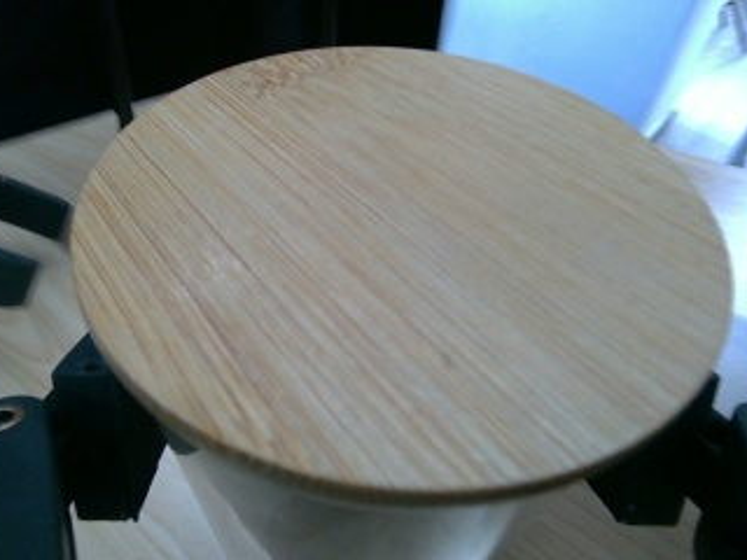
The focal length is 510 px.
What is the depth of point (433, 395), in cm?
6.0
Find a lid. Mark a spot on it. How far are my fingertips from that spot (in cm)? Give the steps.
Where the fingertips would meet: at (349, 308), depth ~ 11.2 cm
Lid: at (400, 267), depth ~ 7.3 cm
Ahead = object depth - fingertip depth = 7.3 - 11.2 = -3.9 cm
Right of the fingertips ~ 0.4 cm
Down from the fingertips ~ -0.8 cm
Distance = sqrt(ahead**2 + right**2 + down**2) = sqrt((-3.9)**2 + 0.4**2 + (-0.8)**2) = 4.0 cm
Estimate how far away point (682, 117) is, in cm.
225.1
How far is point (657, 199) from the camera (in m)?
0.083
